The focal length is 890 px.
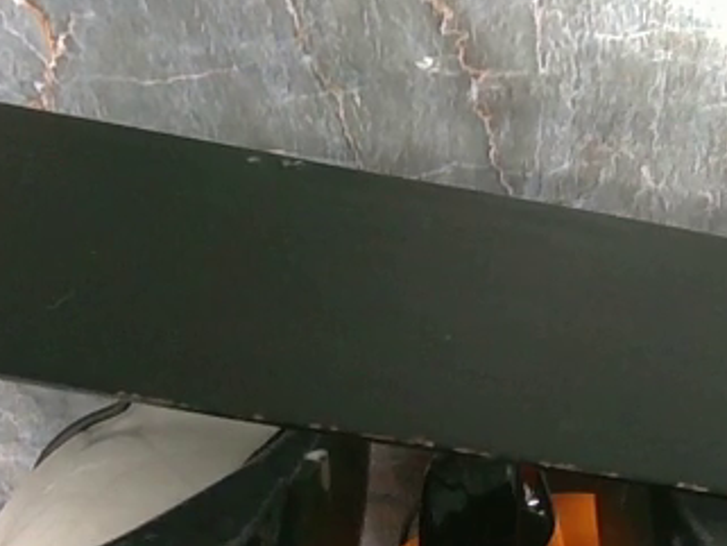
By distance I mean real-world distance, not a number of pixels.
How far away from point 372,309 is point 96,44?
7.5 centimetres

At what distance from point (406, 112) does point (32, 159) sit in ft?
0.190

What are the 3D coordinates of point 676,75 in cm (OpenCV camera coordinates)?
(5.0, -3.2, 13.8)

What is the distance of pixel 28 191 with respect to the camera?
0.373 ft

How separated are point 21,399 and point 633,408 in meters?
0.146

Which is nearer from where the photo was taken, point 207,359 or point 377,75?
point 207,359

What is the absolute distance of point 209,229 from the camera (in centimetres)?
11.2

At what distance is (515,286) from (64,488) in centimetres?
7.8

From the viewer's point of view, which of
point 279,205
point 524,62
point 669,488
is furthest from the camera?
point 524,62

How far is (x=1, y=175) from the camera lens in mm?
116

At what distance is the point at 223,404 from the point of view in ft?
0.289

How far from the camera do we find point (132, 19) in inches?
5.74

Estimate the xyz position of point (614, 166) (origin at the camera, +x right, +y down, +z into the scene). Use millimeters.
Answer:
(43, -18, 148)

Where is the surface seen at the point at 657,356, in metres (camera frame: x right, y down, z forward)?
(0.035, 0.010, 0.101)

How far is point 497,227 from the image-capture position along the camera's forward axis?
0.120m

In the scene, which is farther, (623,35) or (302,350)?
(623,35)

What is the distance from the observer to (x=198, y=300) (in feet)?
0.329

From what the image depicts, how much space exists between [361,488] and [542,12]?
0.257 ft

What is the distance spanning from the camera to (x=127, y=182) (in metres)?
0.118

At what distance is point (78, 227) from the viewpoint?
0.109 metres

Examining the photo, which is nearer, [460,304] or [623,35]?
[460,304]

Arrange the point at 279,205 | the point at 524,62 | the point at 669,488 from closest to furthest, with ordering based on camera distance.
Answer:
the point at 669,488
the point at 279,205
the point at 524,62
